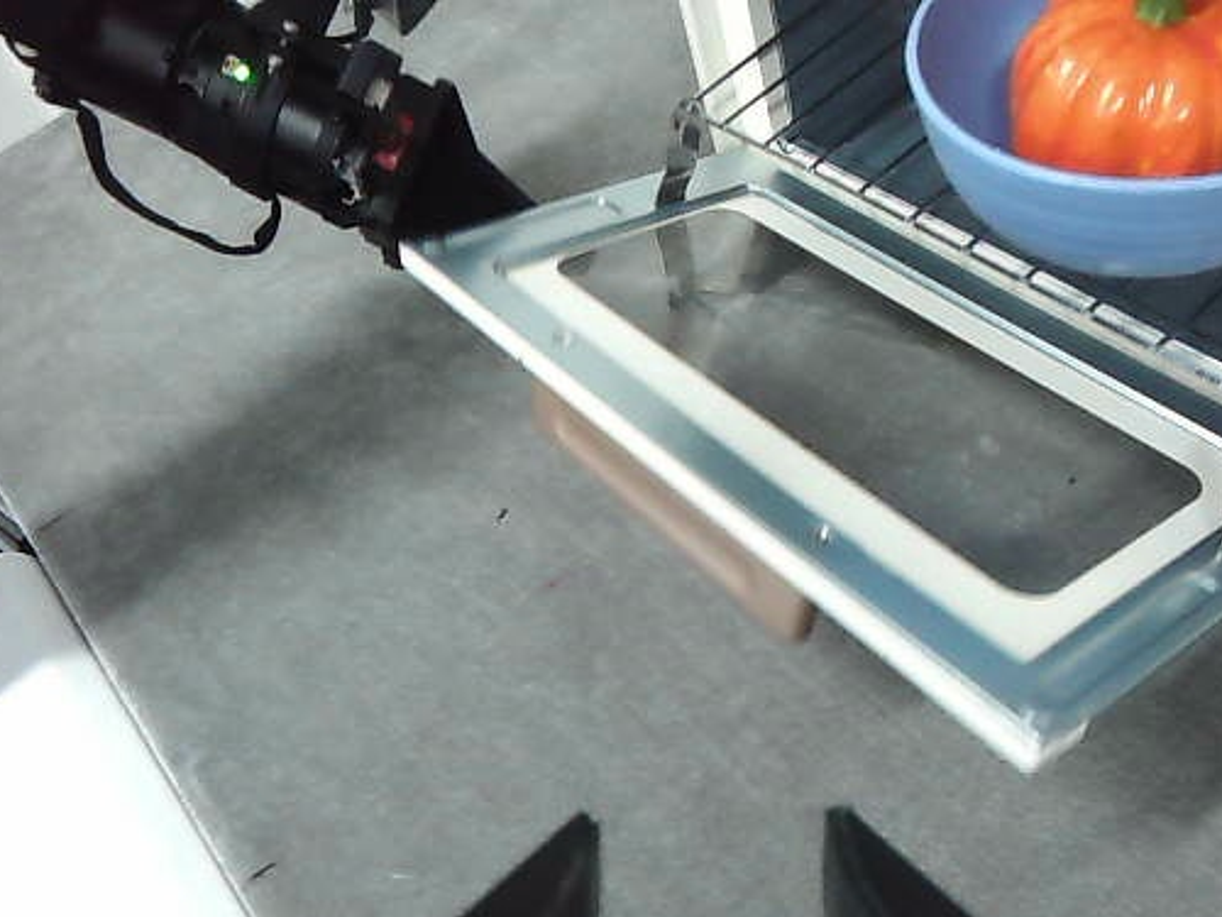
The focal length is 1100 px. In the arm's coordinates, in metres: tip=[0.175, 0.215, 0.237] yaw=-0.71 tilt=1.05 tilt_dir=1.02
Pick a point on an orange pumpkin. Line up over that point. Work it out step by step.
Orange pumpkin: pixel (1164, 79)
Going straight down, the gripper lands: below the image
Offset right in the image ≈ 0.104 m
Offset up in the image ≈ 0.228 m
Image right, in the arm's axes = (cos(yaw), sin(yaw)) = (cos(-0.71), sin(-0.71)) = (0.758, -0.652)
Image up, in the arm's axes = (-sin(yaw), cos(yaw)) = (0.652, 0.758)
Move = offset right · image right + offset up · image up = 0.104 · (0.758, -0.652) + 0.228 · (0.652, 0.758) = (0.227, 0.105) m
New position = tip + move = (0.175, 0.215) + (0.227, 0.105) = (0.402, 0.320) m
Distance to move = √(0.227² + 0.105²) = 0.250 m
Lined up before moving (within 0.02 m)? 0.250 ≥ 0.02, so no
